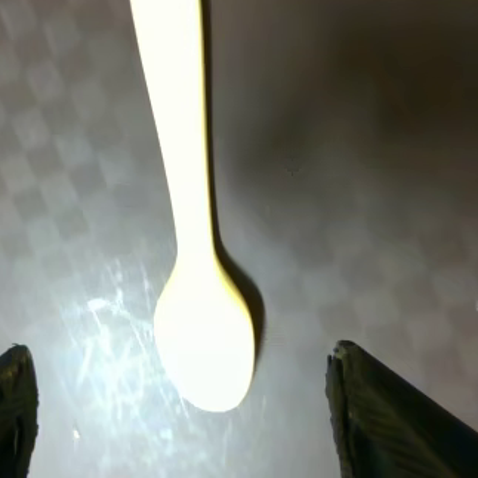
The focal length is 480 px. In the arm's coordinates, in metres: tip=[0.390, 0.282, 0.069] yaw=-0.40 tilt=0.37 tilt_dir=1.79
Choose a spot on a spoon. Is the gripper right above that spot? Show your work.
Spoon: at (202, 314)
Going straight down, the gripper lands at: (219, 285)
Gap right in the image ≈ -0.006 m
Gap up in the image ≈ -0.011 m
Image right, in the arm's axes = (cos(yaw), sin(yaw)) = (cos(-0.40), sin(-0.40)) = (0.921, -0.389)
Image up, in the arm's axes = (-sin(yaw), cos(yaw)) = (0.389, 0.921)
Move = gap right × image right + gap up × image up = -0.006 × (0.921, -0.389) + (-0.011) × (0.389, 0.921) = (-0.010, -0.008) m
Goal = tip + move = (0.390, 0.282) + (-0.010, -0.008) = (0.380, 0.274) m
Distance to move = √((-0.010)² + (-0.008)²) = 0.013 m
Lined up (within 0.02 m)? 0.013 < 0.02, so yes
